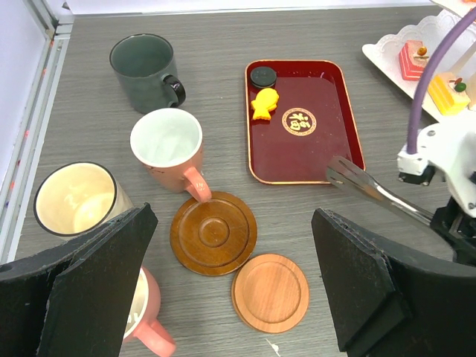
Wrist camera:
Input: How far the fingers are from the cream mug near x=79, y=196?
Options: 44.1 cm | 18.4 cm | 28.5 cm
Output: 28.5 cm
Input: Along the gripper's axis, how far is the black round sweet ahead of the jaws?
Options: 138.5 cm | 37.1 cm | 89.3 cm | 57.5 cm
Output: 37.1 cm
Input: Lateral offset direction of the dark red tray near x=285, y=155 relative to the TCP: left or right?
Options: right | left
Output: right
Input: how far forward along the gripper's axis is the dark mug near x=141, y=59 relative to the finger tips
Options: 17.6 cm | 70.3 cm | 8.8 cm | 35.2 cm
Output: 35.2 cm
Input: How far the fingers are from the pink mug near x=166, y=137?
Options: 37.1 cm | 17.8 cm | 25.7 cm | 12.3 cm
Output: 25.7 cm
Input: What is the forward (approach-axis) distance from the jaw tips to the dark red tray?
Options: 22.7 cm | 11.1 cm
Output: 22.7 cm
Input: Is the target, the black round sweet, left or right of where the fingers are?
Options: right | left
Output: right
Input: Looking at the image, is the dark mug near x=141, y=59 situated on the gripper's left or right?
Options: right | left
Output: left
